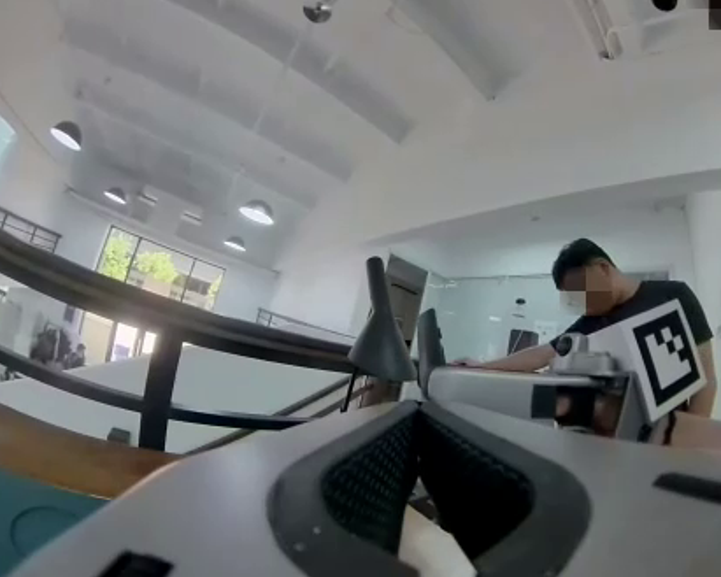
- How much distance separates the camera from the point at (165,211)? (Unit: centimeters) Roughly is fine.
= 499
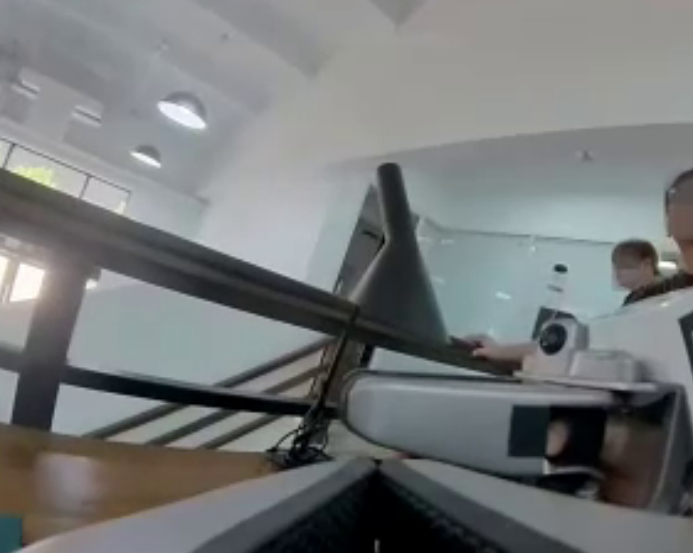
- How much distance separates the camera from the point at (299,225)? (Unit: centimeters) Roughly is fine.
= 364
